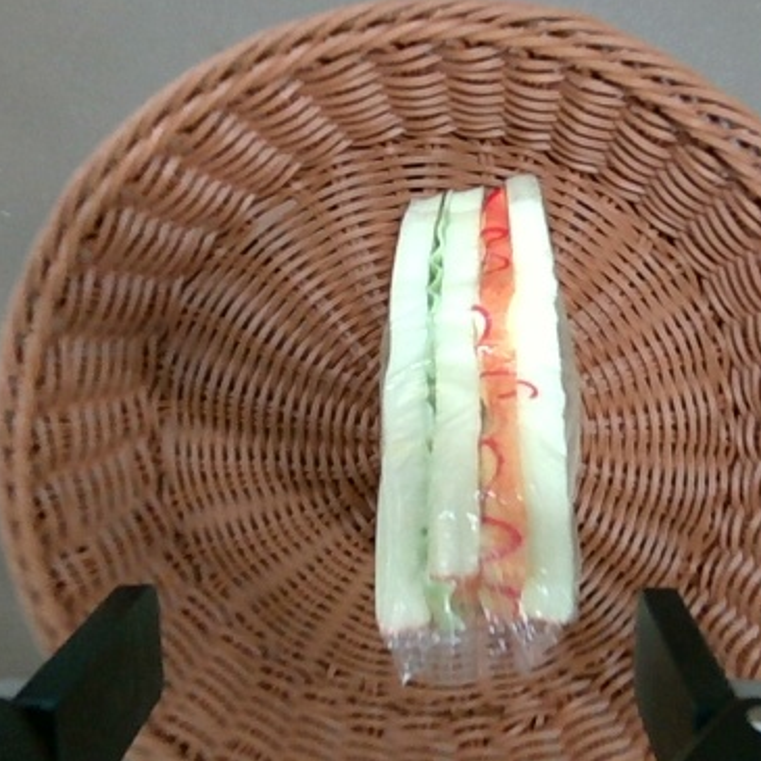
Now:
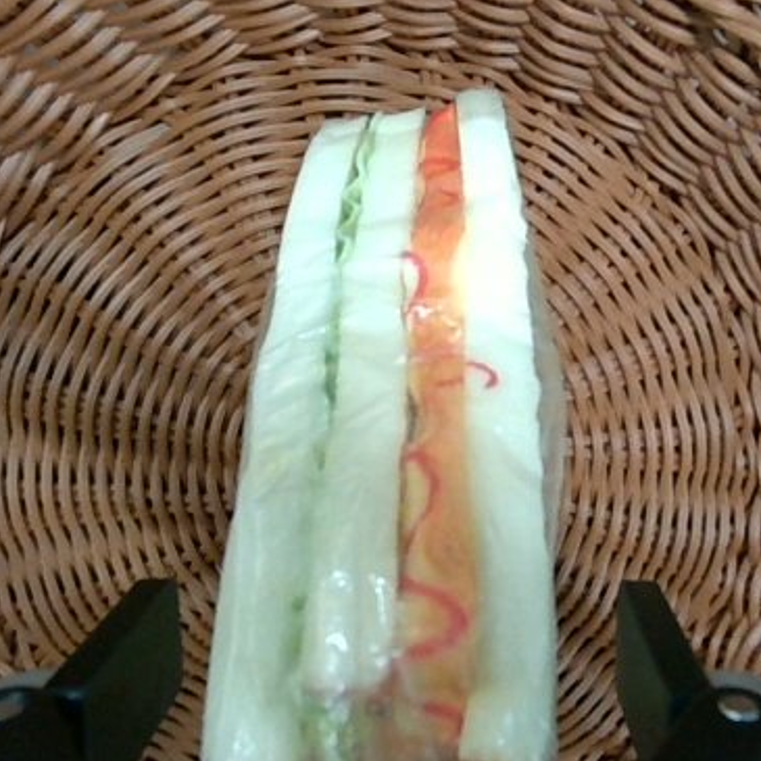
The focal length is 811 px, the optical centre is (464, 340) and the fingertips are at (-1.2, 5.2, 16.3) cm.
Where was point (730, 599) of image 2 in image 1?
[718, 537]
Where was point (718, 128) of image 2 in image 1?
[696, 195]
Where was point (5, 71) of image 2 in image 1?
[192, 177]
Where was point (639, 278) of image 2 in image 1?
[643, 301]
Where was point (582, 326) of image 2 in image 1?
[602, 339]
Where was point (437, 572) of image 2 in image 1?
[503, 511]
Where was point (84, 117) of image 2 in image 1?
[238, 198]
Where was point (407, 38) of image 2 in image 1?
[468, 131]
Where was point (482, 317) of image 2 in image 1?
[527, 352]
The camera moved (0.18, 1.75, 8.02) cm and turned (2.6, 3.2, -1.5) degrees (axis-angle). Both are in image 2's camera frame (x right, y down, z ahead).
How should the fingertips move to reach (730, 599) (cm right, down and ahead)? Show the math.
In image 1: (718, 537)
Lens distortion: small
Without the rotation = (718, 537) rotated by (-2.6, -3.2, 1.5) degrees = (666, 579)
Parallax in x = 666 - 730 = -64 px
Pixels from centre = 666 - 464 = 202 px
Depth = (focal length * move right - pixels from centre * move ahead) / parallax = (811 * 0.18 - 202 * 8.02) / (-64) = (145.98 - 1620.04) / (-64) = -1474.06 / (-64) = 23.0 cm
Right of the camera = (x - centre x) * depth / focal length = (730 - 464) * 23.0 / 811 = 7.5 cm
Down from the camera = (y - centre y) * depth / focal length = (599 - 340) * 23.0 / 811 = 7.3 cm
Offset = (right, down, depth) - fingertips = (7.5, 7.3, 23.0) - (-1.2, 5.2, 16.3) = (8.7, 2.1, 6.7) cm
Between the fingers? no
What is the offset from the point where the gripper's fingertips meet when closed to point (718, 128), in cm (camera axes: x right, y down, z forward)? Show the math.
In image 1: (696, 195)
Lens distortion: small
Without the rotation = (696, 195) rotated by (-2.6, -3.2, 1.5) degrees = (649, 240)
Parallax in y = 240 - 128 = 112 px
Pixels from centre = 240 - 340 = -100 px
Depth = (focal length * move down - pixels from centre * move ahead) / parallax = (811 * 1.75 - (-100) * 8.02) / 112 = (1419.25 - (-802)) / 112 = 2221.25 / 112 = 19.8 cm
Right of the camera = (x - centre x) * depth / focal length = (718 - 464) * 19.8 / 811 = 6.2 cm
Down from the camera = (y - centre y) * depth / focal length = (128 - 340) * 19.8 / 811 = -5.2 cm
Offset = (right, down, depth) - fingertips = (6.2, -5.2, 19.8) - (-1.2, 5.2, 16.3) = (7.4, -10.4, 3.5) cm
Between the fingers? no
